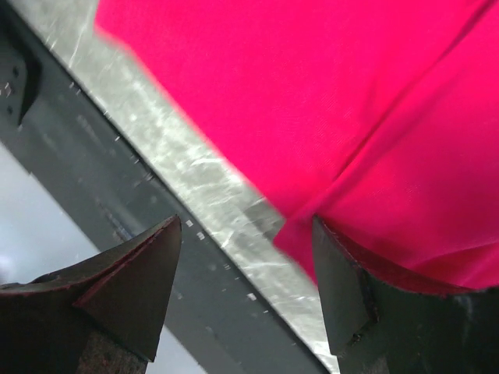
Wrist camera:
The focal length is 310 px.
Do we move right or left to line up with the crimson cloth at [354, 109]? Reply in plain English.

Right, no doubt.

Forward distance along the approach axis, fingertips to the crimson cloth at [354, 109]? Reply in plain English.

0.020 meters from the fingertips.

